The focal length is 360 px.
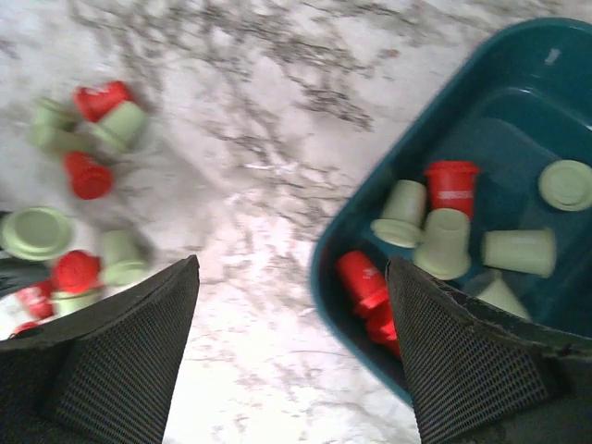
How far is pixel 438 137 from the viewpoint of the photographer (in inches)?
10.93

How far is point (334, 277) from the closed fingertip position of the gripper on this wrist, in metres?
0.125

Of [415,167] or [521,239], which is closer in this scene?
[521,239]

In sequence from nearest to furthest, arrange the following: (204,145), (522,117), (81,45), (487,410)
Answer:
1. (487,410)
2. (522,117)
3. (204,145)
4. (81,45)

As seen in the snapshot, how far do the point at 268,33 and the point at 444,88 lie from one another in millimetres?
182

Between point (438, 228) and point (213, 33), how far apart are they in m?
0.274

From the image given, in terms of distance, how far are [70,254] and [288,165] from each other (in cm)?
19.4

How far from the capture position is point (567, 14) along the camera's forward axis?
28.0 cm

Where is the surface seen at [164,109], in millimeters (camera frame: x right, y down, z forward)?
(-127, -109, 344)

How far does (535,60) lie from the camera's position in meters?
0.248

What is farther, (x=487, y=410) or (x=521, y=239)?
(x=521, y=239)

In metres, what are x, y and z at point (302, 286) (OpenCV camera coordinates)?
(0.004, 0.051, 0.296)

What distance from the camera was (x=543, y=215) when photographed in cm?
26.2

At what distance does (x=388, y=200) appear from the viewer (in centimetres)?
27.2

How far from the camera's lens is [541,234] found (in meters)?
0.236

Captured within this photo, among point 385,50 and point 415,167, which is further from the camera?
point 385,50

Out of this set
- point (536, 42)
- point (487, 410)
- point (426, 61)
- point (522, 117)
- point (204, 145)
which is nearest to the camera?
point (487, 410)

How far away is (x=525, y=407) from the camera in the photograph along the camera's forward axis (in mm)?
61

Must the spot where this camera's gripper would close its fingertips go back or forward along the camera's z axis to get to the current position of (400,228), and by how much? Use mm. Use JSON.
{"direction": "forward", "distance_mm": 101}

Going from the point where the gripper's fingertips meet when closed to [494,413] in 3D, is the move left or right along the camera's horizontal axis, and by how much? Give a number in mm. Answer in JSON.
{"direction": "right", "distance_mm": 43}

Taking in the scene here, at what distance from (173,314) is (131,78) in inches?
12.61

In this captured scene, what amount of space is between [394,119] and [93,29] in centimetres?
32.4

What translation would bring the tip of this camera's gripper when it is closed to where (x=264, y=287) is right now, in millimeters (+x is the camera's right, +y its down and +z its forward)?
(-23, 35, 154)

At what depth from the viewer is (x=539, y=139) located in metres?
0.269

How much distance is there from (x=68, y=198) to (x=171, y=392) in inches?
12.25

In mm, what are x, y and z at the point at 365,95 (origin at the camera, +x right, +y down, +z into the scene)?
(57, -108, 305)

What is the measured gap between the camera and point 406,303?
0.400 ft
